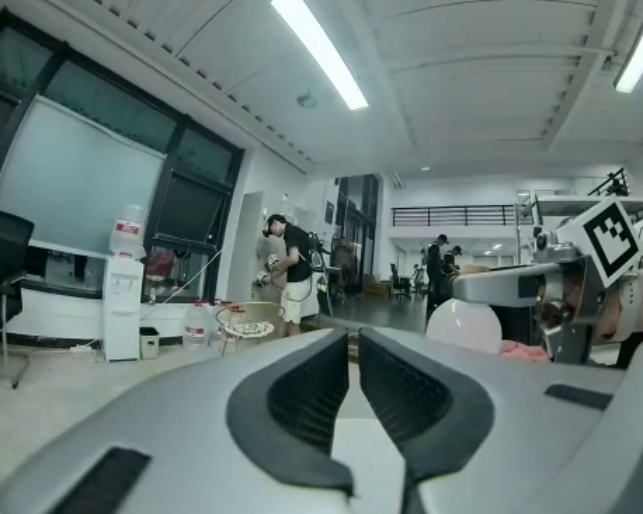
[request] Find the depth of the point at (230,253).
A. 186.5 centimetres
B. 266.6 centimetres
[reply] B.
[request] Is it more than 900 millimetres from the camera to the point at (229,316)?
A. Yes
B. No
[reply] A.
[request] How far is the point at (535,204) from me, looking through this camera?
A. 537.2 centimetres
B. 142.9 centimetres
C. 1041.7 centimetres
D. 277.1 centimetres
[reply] B.
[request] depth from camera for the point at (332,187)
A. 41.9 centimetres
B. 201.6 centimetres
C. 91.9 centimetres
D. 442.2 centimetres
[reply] D.
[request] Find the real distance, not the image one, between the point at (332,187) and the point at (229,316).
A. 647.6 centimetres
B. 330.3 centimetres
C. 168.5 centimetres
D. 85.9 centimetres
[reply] B.
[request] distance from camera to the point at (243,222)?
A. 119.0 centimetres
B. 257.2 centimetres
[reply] B.
